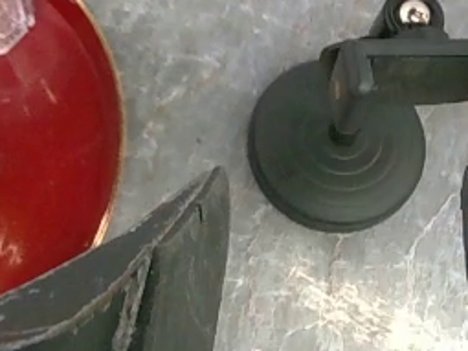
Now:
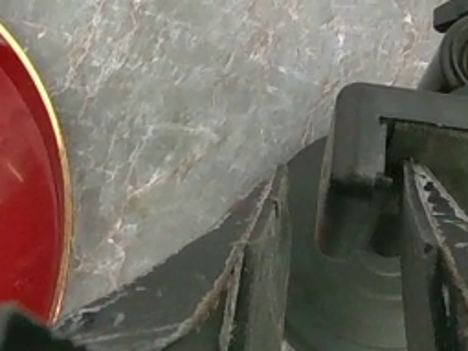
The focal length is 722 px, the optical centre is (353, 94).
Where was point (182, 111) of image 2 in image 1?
[192, 45]
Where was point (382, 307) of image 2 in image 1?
[338, 179]
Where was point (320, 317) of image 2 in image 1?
[296, 185]
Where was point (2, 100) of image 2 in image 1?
[62, 34]
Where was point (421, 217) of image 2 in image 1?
on the gripper
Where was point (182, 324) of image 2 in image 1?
on the gripper
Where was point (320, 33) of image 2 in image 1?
out of view
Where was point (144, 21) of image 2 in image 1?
out of view
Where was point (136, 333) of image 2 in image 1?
on the gripper
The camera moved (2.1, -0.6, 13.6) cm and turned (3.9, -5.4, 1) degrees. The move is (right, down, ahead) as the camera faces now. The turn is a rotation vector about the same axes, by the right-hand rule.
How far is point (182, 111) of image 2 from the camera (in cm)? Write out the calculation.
In image 1: (192, 45)
Lens distortion: small
Corrected for the turn = (192, 45) rotated by (-3.9, 5.4, -1) degrees = (262, 97)
Disparity in x = 262 - 182 = 80 px
Pixels from centre = 262 - 353 = -91 px
Depth = (focal length · move right - pixels from centre · move ahead) / disparity = (722 · 2.1 - (-91) · 13.6) / 80 = (1516.2 - (-1237.6)) / 80 = 2753.8 / 80 = 34.4 cm
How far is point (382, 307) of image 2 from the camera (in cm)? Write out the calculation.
In image 1: (338, 179)
Lens distortion: small
Corrected for the turn = (338, 179) rotated by (-3.9, 5.4, -1) degrees = (408, 229)
Disparity in y = 229 - 307 = -78 px
Pixels from centre = 229 - 94 = 135 px
Depth = (focal length · move down - pixels from centre · move ahead) / disparity = (722 · (-0.6) - 135 · 13.6) / (-78) = (-433.2 - 1836) / (-78) = -2269.2 / (-78) = 29.1 cm
